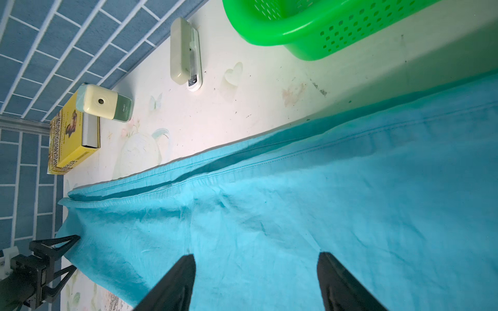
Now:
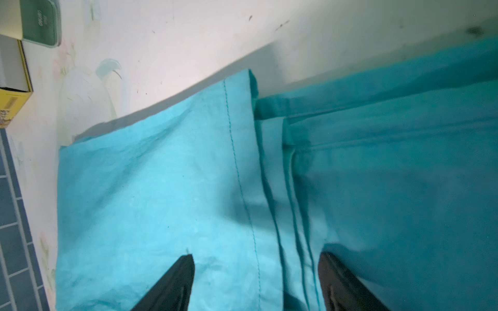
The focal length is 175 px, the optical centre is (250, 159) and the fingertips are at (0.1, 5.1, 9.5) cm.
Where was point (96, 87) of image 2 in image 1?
[150, 143]
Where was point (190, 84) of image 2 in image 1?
[210, 140]
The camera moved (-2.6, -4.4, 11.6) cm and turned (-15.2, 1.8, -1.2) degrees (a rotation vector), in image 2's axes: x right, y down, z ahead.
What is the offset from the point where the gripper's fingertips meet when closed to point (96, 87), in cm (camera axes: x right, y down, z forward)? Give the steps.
Same point in image 1: (150, 143)
Lens distortion: small
Corrected for the turn = (150, 143) rotated by (15.2, -1.8, 1.2) degrees = (137, 91)
Shift in x = 137 − 96 = 41 px
Pixels from centre = 137 − 250 = -113 px
Depth = (focal length × move right − pixels from centre × move ahead) ÷ shift = (175 × (-2.6) − (-113) × 11.6) ÷ 41 = (-455 − (-1310.8)) ÷ 41 = 855.8 ÷ 41 = 20.9 cm
Right of the camera ≈ -18.5 cm
Down from the camera ≈ -8.1 cm
Offset = (right, down, depth) − fingertips = (-18.5, -8.1, 20.9) − (0.1, 5.1, 9.5) = (-18.6, -13.2, 11.4) cm
Would the fingertips close on that exact spot? no
